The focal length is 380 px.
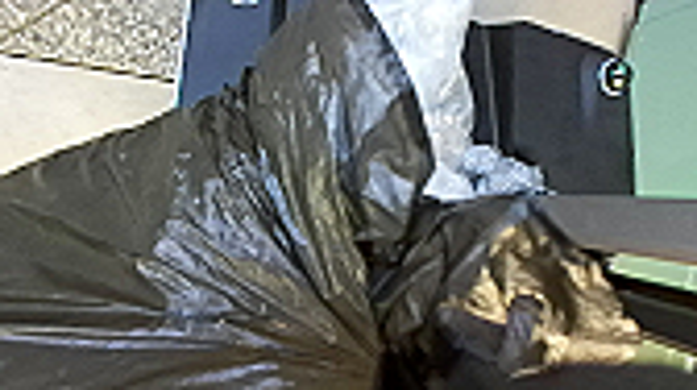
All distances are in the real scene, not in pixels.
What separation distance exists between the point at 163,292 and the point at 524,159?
1.677 feet

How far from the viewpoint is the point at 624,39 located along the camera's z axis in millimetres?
887

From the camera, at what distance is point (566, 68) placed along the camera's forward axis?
549 mm

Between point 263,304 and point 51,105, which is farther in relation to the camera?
point 51,105

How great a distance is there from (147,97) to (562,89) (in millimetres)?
671

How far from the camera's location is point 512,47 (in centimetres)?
53.4

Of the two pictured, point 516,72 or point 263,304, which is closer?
point 263,304

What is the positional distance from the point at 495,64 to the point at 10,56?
2.515 feet

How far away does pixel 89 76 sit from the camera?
0.638 meters

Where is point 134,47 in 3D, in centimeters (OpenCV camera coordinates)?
(-37.7, -26.1, 66.3)

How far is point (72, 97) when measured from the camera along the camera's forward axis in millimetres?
628

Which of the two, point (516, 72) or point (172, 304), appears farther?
point (516, 72)

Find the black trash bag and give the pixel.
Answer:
(209, 238)

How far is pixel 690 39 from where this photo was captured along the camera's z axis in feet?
2.730

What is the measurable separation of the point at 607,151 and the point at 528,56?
185 mm

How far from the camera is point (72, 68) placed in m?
0.634

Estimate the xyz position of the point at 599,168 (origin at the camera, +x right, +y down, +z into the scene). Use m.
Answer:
(0.369, -0.040, 0.552)

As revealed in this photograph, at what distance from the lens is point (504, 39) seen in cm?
53.8
